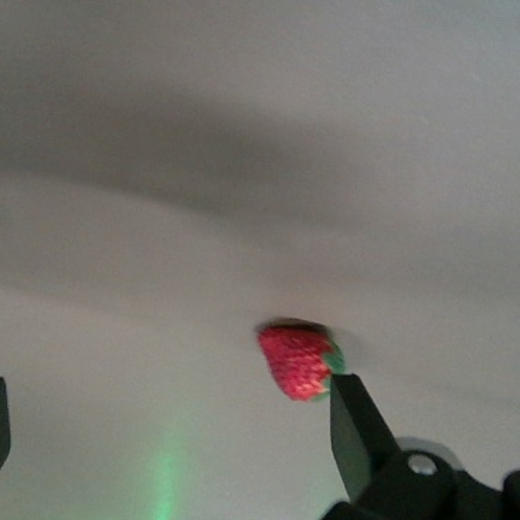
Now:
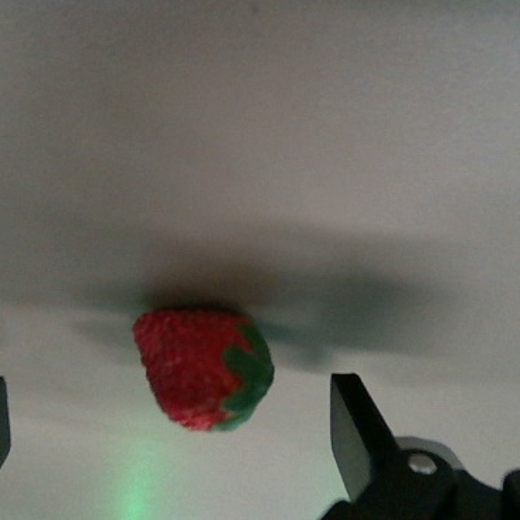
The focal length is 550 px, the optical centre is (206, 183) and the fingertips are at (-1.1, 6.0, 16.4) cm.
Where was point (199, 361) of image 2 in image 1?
[308, 356]
